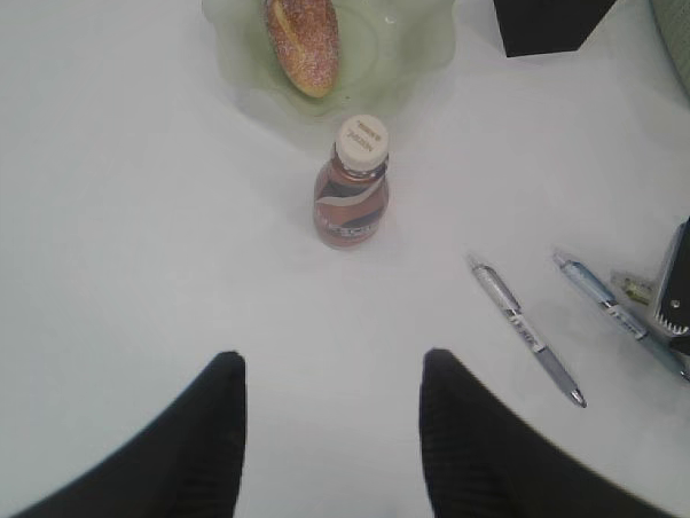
sideways move to the grey pen (centimeters; use signs: + is right): 16.4
distance from camera to the coffee (centimeters): 37.1
viewer distance to the grey pen (centimeters): 47.2
sideways alignment to the coffee (centimeters; positive means right): 1.6
